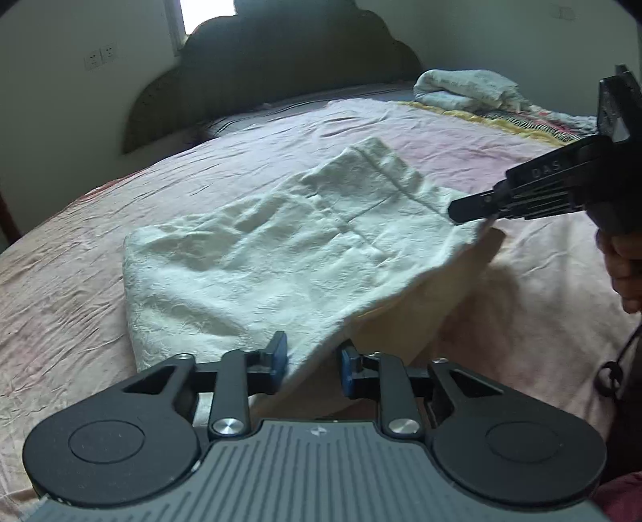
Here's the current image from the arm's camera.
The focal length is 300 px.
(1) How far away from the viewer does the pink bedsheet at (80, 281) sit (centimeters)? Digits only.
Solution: 29.8
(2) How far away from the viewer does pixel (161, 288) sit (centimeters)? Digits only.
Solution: 20.3
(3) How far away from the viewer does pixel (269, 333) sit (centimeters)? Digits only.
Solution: 18.0
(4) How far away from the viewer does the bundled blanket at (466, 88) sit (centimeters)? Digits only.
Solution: 85.7
